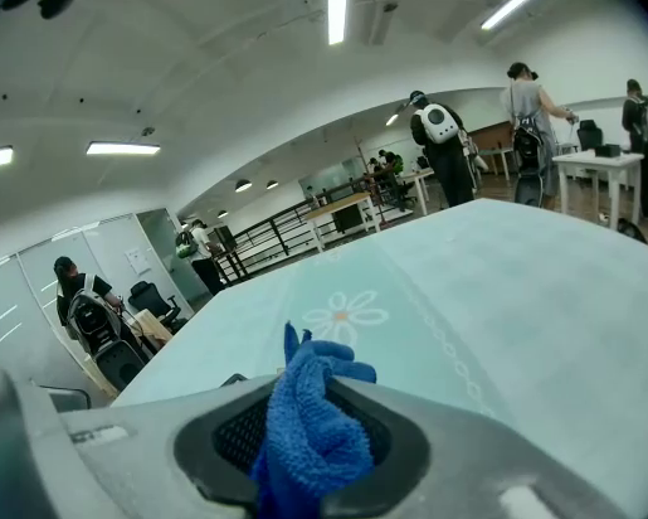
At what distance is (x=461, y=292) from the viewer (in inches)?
10.21

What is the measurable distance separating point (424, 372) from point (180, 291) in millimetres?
4509

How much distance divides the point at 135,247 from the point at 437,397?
4059 millimetres

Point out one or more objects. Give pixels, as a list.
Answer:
- cloth [308,433]

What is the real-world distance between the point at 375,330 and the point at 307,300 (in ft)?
0.64

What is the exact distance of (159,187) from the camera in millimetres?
3195

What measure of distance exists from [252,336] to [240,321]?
0.10 metres

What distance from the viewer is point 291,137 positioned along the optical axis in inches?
127.80

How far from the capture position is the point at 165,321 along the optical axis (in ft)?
6.98

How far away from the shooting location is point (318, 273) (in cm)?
54.0

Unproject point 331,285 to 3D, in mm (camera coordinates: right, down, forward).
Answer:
(18, 61, 446)

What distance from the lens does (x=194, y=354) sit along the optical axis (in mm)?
358

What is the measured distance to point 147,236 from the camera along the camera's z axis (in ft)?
9.58

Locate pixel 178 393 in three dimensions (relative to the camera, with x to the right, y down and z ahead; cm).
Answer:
(-27.3, 24.8, 24.3)

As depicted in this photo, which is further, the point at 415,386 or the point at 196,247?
the point at 196,247

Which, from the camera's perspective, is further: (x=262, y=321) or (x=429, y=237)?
(x=429, y=237)

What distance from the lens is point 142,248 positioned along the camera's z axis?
8.331 feet

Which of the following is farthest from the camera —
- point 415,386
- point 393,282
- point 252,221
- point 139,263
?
point 252,221
